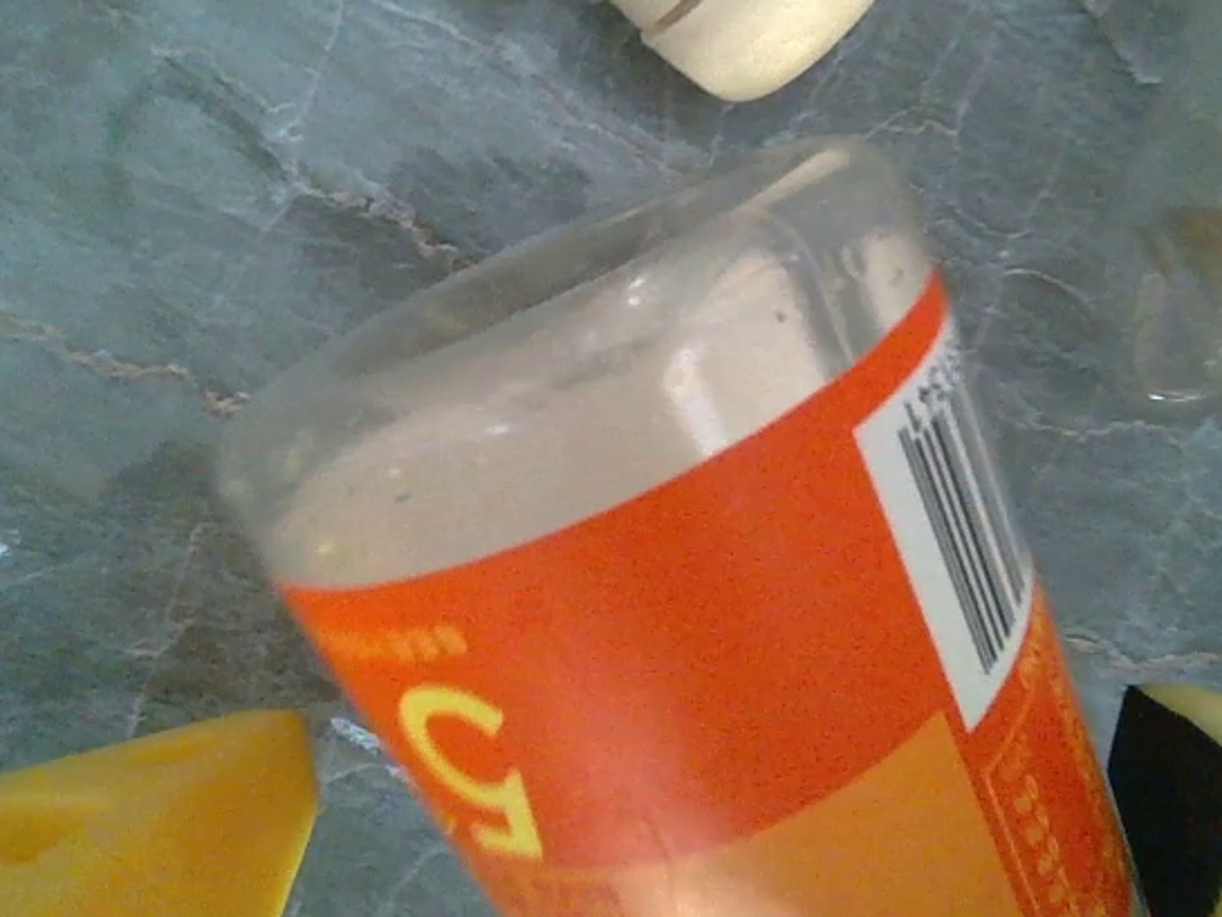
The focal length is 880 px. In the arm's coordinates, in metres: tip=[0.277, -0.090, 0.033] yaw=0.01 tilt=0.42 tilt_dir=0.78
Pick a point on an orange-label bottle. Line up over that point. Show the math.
Orange-label bottle: pixel (756, 705)
Going straight down, the gripper lands at: (656, 645)
Offset right in the picture ≈ -0.008 m, ignoring height (the point only appears right of the landing spot because of the viewpoint)
Offset up in the picture ≈ 0.023 m, ignoring height (the point only appears below the landing spot because of the viewpoint)
Picture right, in the arm's axes = (cos(yaw), sin(yaw)) = (cos(0.01), sin(0.01)) = (1.000, 0.010)
Picture up, in the arm's axes = (-sin(yaw), cos(yaw)) = (-0.010, 1.000)
Move = offset right × picture right + offset up × picture up = -0.008 × (1.000, 0.010) + 0.023 × (-0.010, 1.000) = (-0.008, 0.023) m
Goal = tip + move = (0.277, -0.090) + (-0.008, 0.023) = (0.269, -0.067) m
Length of the move = √((-0.008)² + 0.023²) = 0.024 m
Lined up before moving (within 0.02 m)? 0.024 ≥ 0.02, so no
